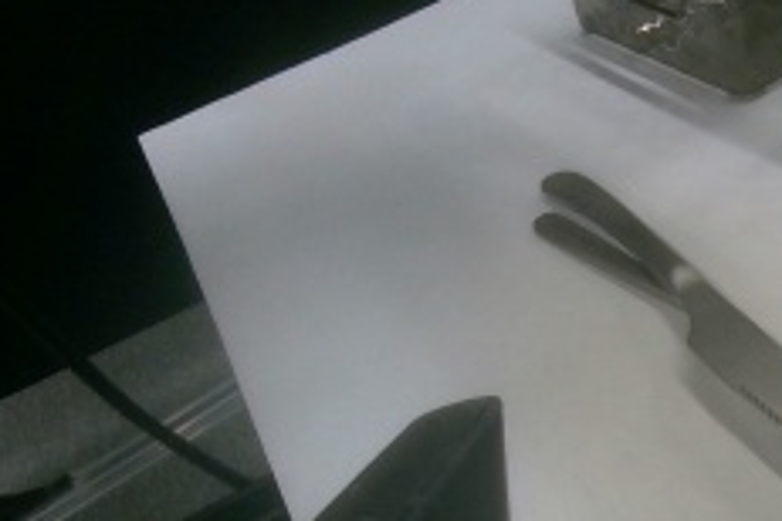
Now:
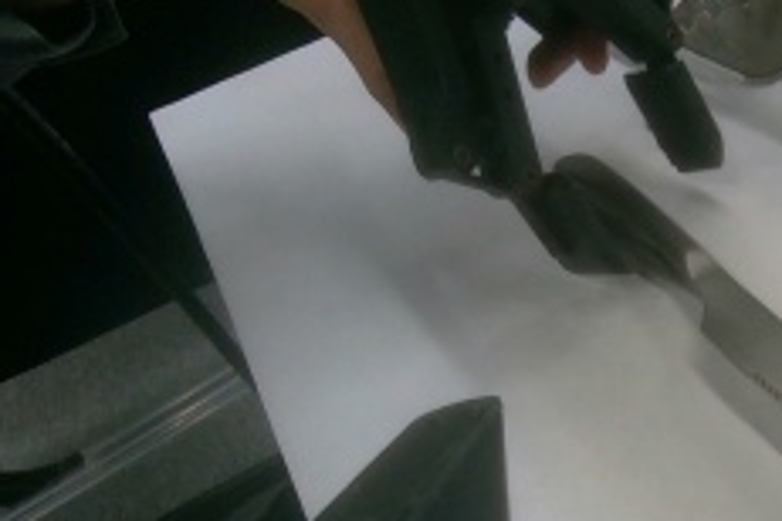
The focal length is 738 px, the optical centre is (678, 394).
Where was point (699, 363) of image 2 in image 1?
[686, 376]
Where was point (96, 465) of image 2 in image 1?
[86, 487]
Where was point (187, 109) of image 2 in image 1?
[177, 131]
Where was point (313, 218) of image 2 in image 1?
[302, 237]
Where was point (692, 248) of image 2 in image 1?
[678, 263]
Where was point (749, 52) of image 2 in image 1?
[731, 70]
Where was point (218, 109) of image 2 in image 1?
[208, 131]
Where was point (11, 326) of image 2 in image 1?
out of view
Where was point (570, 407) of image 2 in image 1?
[559, 421]
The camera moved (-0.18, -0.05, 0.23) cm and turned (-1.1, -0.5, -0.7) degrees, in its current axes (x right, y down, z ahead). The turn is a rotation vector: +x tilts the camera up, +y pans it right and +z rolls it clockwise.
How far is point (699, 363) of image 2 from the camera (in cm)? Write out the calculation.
In image 1: (686, 376)
Lens distortion: small
With the camera's turn undone = (686, 376) rotated by (1.1, 0.5, 0.7) degrees = (693, 362)
Parallax in x = 693 - 699 = -6 px, too small to triangulate
Depth by eye ≈ 23.4 cm
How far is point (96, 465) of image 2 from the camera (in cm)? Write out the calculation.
In image 1: (86, 487)
Lens distortion: small
With the camera's turn undone = (86, 487) rotated by (1.1, 0.5, 0.7) degrees = (97, 465)
Parallax in x = 97 - 96 = 1 px, too small to triangulate
Depth by eye ≈ 124.8 cm
